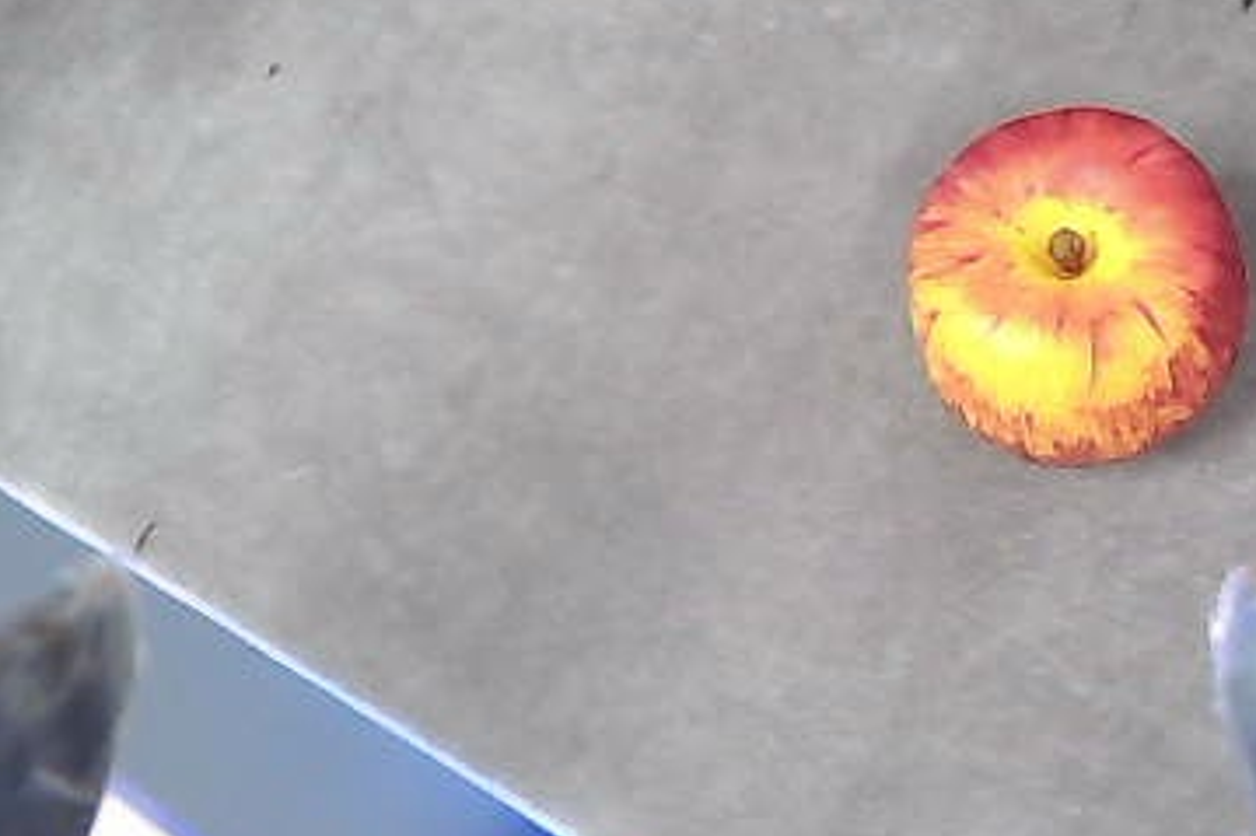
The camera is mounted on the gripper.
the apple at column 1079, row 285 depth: 31cm
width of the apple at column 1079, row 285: 7cm
